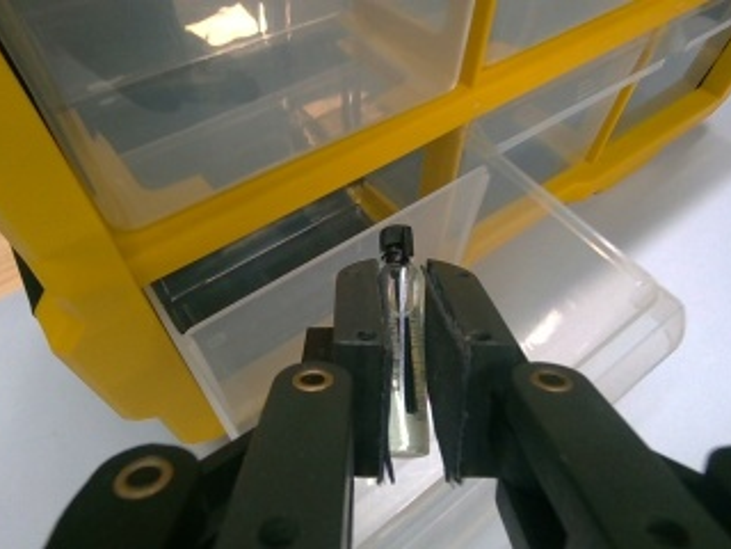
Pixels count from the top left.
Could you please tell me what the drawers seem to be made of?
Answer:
The drawers seem to be made of clear plastic.
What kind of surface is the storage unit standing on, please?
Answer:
A plain, whitish surface
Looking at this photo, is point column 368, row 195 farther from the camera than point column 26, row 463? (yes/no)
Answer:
Yes
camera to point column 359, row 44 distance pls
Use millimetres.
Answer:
Approximately 128 mm.
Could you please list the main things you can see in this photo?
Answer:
There is a yellow-framed cabinet with clear drawers, one of them pulled open, and a small clear vial with a black cap held in a black gripper.
